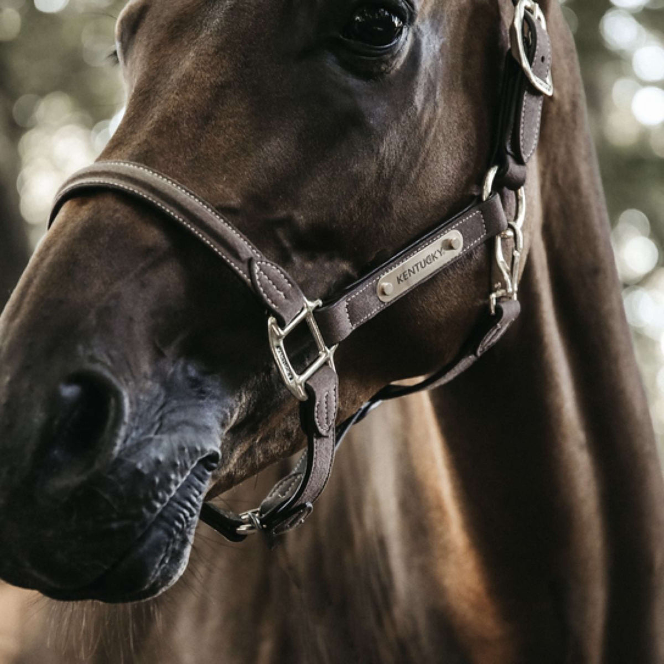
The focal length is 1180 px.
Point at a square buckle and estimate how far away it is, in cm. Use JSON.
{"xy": [282, 354], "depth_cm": 75.5}
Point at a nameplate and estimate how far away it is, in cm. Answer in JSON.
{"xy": [419, 266], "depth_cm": 83.0}
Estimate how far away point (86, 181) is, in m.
0.745
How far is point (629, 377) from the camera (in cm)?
101.4
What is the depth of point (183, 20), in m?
0.788
